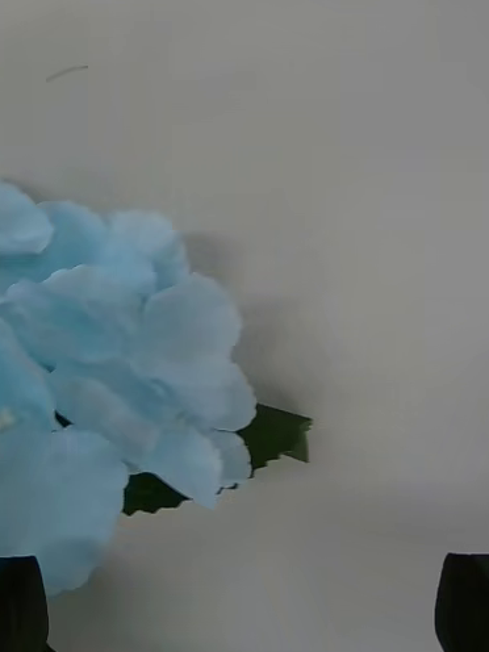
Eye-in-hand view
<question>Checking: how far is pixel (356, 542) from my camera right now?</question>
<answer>approx. 0.21 m</answer>
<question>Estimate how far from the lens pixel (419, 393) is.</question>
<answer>approx. 0.19 m</answer>
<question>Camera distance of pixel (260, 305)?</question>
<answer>approx. 0.19 m</answer>
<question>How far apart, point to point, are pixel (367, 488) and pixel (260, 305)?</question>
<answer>approx. 0.08 m</answer>
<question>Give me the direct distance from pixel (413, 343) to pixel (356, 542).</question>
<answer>approx. 0.08 m</answer>
